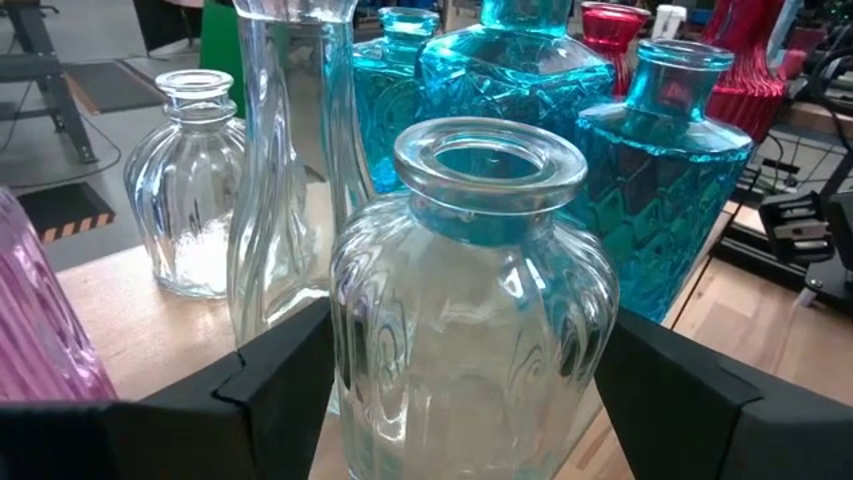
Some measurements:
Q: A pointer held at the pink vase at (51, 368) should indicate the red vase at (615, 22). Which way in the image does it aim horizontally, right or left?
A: Right.
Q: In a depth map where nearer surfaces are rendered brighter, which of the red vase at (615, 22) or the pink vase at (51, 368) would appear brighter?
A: The pink vase.
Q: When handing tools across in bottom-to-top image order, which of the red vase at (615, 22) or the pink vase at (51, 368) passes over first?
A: The pink vase.
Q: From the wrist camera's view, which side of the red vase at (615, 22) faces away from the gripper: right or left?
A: Right.
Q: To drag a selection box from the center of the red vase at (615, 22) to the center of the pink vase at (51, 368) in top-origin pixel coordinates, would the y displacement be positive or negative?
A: Positive.
